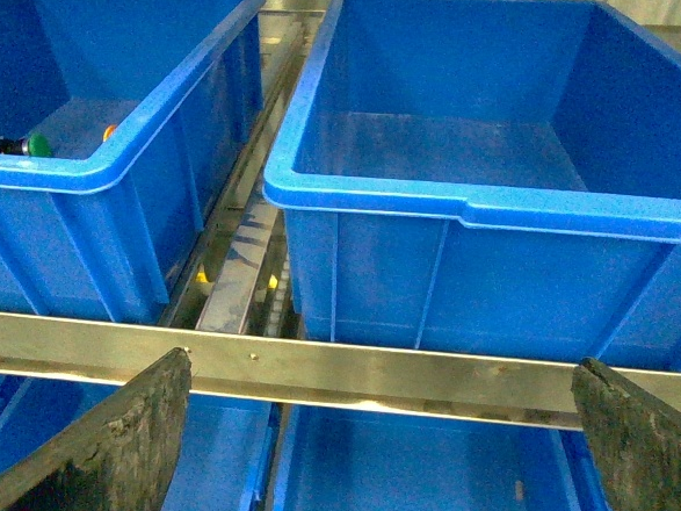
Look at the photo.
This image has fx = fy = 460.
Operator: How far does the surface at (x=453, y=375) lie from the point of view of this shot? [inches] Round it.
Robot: 14 in, roughly.
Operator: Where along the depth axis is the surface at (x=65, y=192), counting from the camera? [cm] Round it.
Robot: I'd estimate 28 cm.
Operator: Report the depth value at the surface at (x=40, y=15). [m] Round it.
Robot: About 0.67 m from the camera.
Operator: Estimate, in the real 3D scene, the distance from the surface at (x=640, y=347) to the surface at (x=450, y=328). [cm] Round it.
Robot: The distance is about 14 cm.
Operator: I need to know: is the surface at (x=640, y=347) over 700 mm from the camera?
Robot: no
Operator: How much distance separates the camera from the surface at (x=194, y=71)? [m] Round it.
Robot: That's 0.40 m.
